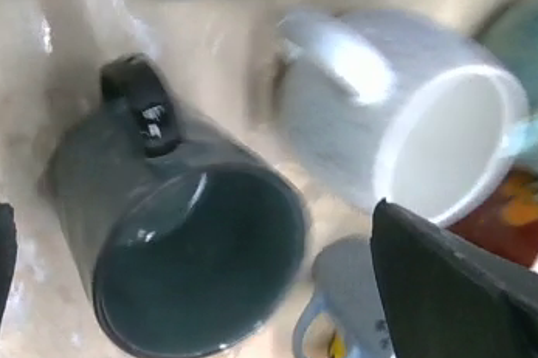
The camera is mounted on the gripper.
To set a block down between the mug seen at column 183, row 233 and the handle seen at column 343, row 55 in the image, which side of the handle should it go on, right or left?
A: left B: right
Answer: A
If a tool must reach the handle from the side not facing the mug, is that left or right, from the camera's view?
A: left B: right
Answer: B
